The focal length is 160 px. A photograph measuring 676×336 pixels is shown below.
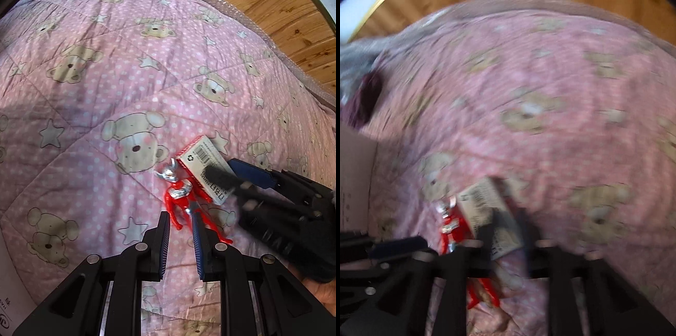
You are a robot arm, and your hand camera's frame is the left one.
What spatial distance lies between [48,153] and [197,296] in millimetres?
238

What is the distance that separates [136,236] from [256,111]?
239 mm

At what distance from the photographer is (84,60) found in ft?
0.427

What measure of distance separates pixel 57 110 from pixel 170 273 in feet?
0.677

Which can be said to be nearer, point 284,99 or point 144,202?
point 144,202

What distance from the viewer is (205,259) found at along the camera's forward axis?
70 mm

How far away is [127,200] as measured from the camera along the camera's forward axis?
0.140 metres

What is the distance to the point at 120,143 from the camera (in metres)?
0.141

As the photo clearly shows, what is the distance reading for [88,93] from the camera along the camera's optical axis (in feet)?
0.435

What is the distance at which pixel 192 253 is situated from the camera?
15.8 centimetres

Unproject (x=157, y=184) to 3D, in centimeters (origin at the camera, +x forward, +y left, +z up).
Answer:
(15.1, 1.0, -1.6)

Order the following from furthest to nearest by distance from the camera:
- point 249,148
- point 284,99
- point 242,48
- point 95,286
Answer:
point 284,99
point 242,48
point 249,148
point 95,286

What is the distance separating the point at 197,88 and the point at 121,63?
9.7 cm

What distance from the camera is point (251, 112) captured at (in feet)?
0.673

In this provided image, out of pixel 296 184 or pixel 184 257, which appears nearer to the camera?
pixel 296 184

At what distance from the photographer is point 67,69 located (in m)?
0.124

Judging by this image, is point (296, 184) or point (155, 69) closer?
point (296, 184)

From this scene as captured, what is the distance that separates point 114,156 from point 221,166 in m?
0.109

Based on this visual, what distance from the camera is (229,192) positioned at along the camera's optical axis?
0.159 meters

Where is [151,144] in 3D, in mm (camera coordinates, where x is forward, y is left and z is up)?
(151, 16, 23)

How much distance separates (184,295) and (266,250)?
15.4 cm

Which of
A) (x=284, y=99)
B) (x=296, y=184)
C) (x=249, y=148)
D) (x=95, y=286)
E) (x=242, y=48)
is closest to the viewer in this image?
(x=95, y=286)

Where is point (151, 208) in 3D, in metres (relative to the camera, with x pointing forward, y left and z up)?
(0.147, 0.016, -0.039)
